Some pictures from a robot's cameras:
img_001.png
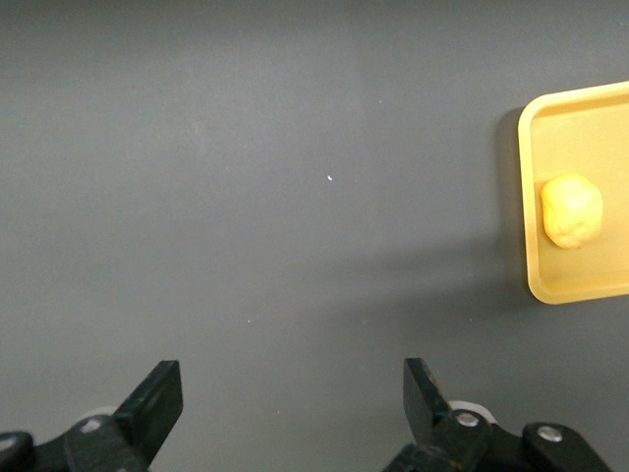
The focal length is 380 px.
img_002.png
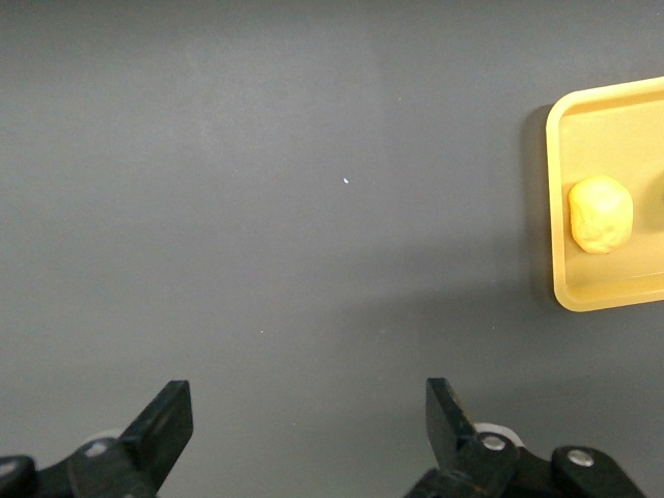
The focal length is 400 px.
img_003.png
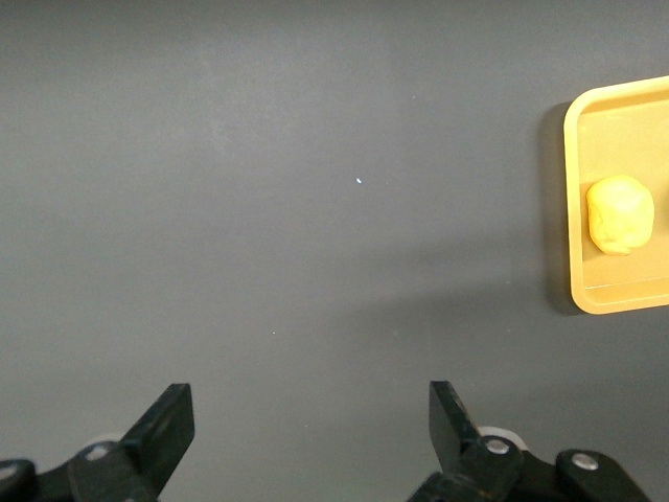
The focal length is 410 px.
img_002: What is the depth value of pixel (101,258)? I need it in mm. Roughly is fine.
512mm
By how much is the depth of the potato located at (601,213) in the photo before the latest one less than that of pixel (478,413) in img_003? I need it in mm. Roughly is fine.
105mm
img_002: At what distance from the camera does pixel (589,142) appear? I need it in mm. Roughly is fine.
478mm
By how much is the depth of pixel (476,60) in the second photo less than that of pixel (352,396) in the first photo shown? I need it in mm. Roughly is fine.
83mm
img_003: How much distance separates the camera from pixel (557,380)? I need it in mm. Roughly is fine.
539mm
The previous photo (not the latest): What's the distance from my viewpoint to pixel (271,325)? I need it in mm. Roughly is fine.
530mm
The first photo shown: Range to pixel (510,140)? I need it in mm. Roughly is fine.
483mm
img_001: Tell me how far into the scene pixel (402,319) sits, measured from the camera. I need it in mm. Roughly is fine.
525mm
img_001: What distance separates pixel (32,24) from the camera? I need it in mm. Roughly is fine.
467mm
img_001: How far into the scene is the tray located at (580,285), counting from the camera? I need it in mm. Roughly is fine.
494mm
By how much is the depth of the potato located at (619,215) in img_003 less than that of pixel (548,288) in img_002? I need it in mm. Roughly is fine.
79mm
